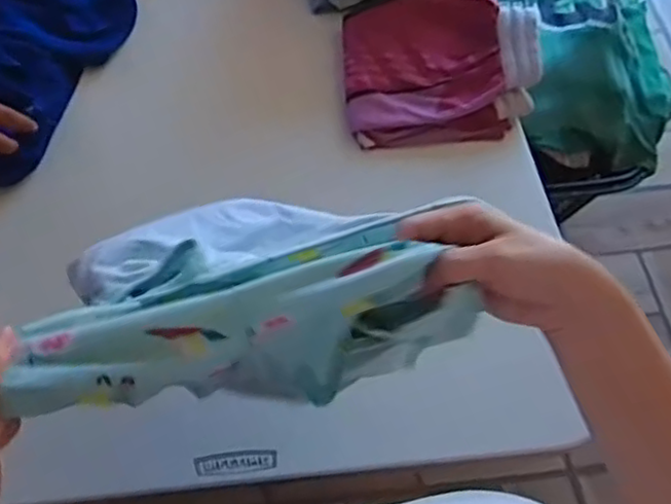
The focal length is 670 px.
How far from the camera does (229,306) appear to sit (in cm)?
37.0

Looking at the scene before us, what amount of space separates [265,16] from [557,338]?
52.1 centimetres

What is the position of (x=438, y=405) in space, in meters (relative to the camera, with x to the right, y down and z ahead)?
(0.101, 0.164, 0.746)

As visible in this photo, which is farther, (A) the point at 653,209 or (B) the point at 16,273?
(A) the point at 653,209

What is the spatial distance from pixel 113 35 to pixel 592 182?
2.756ft

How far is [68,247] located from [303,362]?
394 mm

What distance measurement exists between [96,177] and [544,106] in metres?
0.744

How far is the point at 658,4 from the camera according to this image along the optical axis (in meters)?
2.025

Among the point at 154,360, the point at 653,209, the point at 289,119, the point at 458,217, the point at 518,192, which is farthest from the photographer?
the point at 653,209

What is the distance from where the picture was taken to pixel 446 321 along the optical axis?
39.9cm

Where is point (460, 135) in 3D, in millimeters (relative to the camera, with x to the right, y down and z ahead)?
(133, -132, 809)

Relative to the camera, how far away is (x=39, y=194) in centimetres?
68.4

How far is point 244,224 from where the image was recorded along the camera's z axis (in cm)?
48.8

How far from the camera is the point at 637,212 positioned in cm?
172.0

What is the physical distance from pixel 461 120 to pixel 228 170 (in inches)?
10.74

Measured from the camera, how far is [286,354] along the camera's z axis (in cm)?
39.7

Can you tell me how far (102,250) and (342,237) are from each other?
177mm

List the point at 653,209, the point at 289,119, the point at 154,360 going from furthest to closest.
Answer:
1. the point at 653,209
2. the point at 289,119
3. the point at 154,360

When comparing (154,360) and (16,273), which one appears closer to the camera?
(154,360)

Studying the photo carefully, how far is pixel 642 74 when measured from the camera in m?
1.255

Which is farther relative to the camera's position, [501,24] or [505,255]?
[501,24]

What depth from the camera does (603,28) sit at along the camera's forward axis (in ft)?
3.875

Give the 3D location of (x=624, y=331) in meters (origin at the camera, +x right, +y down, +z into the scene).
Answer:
(0.158, 0.046, 0.423)
